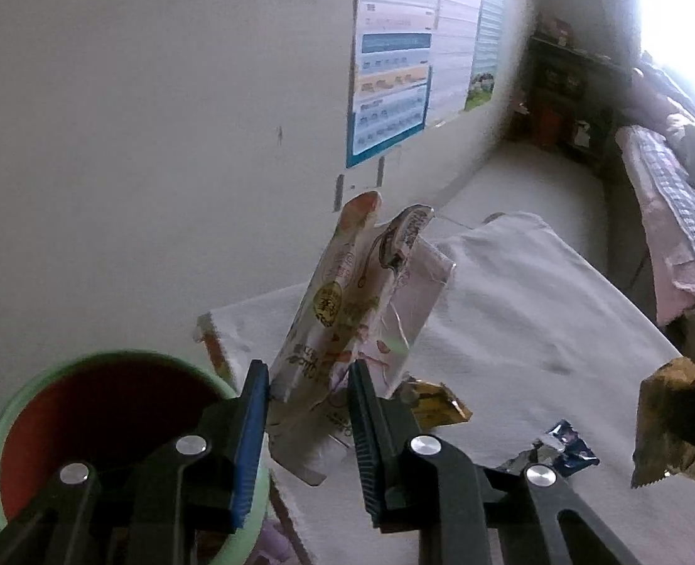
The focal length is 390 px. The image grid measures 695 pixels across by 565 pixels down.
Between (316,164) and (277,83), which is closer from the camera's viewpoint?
(277,83)

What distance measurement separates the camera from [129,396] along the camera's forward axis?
1.026ft

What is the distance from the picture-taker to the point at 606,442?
299 millimetres

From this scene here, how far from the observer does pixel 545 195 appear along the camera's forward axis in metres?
1.66

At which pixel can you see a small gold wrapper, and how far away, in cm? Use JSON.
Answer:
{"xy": [434, 402], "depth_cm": 29.8}

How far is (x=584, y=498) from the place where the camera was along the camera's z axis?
0.846 ft

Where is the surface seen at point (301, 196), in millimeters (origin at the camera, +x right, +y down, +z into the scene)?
(-82, -156, 687)

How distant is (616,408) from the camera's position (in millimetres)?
329

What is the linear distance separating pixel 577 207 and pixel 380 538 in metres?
1.85

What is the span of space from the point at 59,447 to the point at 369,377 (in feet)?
1.17

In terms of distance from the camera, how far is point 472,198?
1530 mm

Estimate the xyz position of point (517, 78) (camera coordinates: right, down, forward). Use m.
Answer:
(0.981, -1.127, 1.811)

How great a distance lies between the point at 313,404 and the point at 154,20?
0.42 m

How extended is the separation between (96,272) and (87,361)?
0.484 ft

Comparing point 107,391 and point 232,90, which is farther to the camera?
point 232,90

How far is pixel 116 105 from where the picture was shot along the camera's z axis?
323 millimetres

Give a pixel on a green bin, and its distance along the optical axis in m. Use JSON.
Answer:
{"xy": [57, 389], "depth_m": 0.271}

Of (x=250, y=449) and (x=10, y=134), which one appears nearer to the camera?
(x=250, y=449)

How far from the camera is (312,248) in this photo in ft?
2.62
